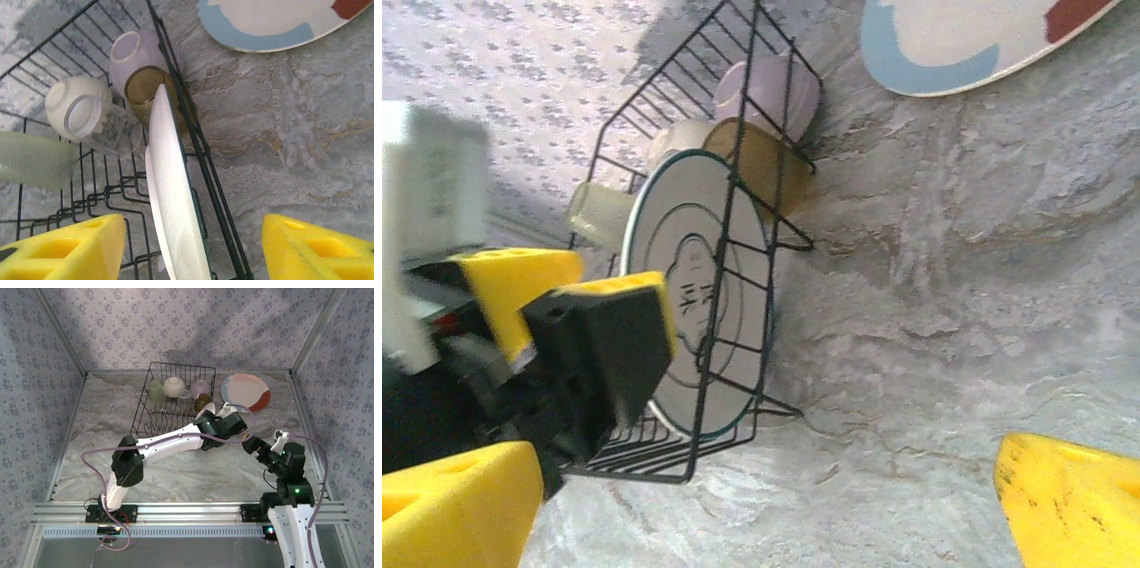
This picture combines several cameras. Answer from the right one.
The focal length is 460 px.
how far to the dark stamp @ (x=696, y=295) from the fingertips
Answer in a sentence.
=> Distance from the claw tips to the dark stamp @ (x=696, y=295) is estimated at 0.253m.
